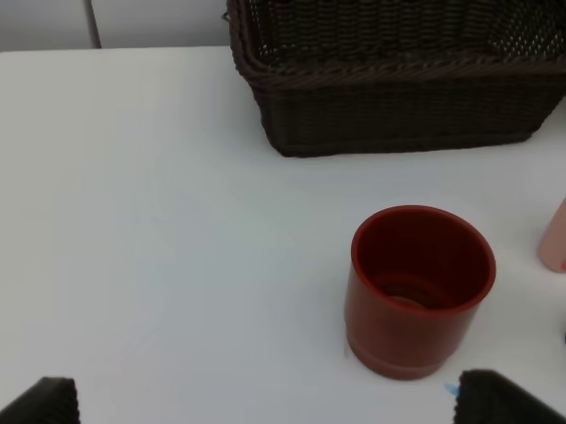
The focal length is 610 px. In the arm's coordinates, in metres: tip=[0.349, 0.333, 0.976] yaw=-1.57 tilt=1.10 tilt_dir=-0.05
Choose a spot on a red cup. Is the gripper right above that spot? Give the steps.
Red cup: at (421, 285)
Going straight down, the gripper lands: below the picture
Offset right in the picture ≈ 0.143 m
Offset up in the picture ≈ 0.202 m
Picture right, in the arm's axes = (cos(yaw), sin(yaw)) = (cos(-1.57), sin(-1.57)) = (0.001, -1.000)
Picture up, in the arm's axes = (-sin(yaw), cos(yaw)) = (1.000, 0.001)
Move = offset right * picture right + offset up * picture up = 0.143 * (0.001, -1.000) + 0.202 * (1.000, 0.001) = (0.202, -0.143) m
Target = tip + move = (0.349, 0.333) + (0.202, -0.143) = (0.551, 0.190) m
Distance to move = sqrt(0.202^2 + (-0.143)^2) = 0.247 m
Lined up (within 0.02 m)? 0.247 >= 0.02, so no
